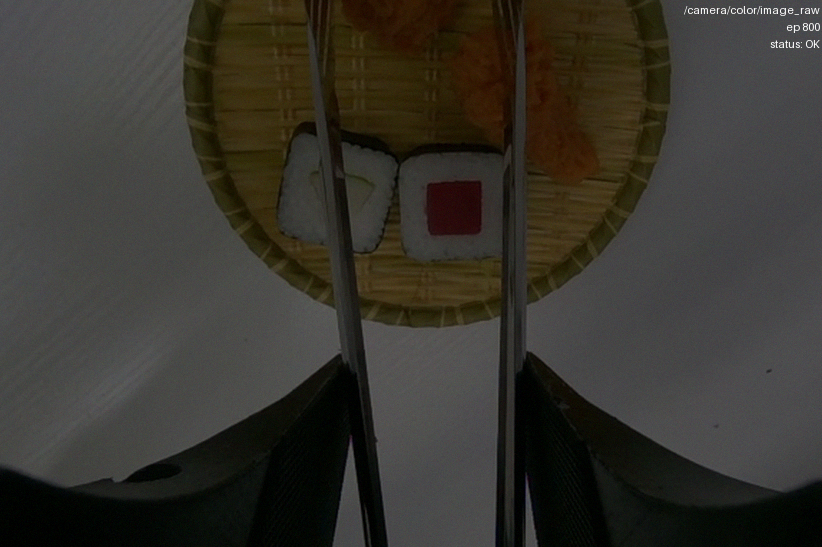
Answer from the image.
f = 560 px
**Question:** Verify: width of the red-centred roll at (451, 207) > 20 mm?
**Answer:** yes

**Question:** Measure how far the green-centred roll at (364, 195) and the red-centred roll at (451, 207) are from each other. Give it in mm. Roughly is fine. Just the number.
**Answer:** 33

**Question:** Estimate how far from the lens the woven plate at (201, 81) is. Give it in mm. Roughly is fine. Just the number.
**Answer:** 196

